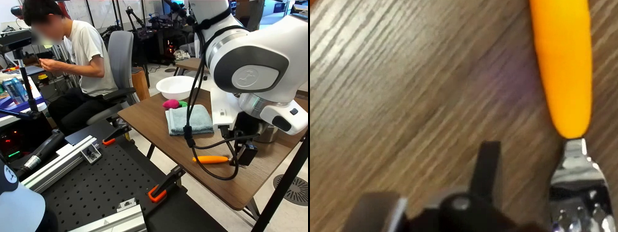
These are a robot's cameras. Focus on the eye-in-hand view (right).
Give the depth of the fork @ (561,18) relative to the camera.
~16.2 centimeters
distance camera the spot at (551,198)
~18.0 centimeters
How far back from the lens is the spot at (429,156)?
~18.2 centimeters
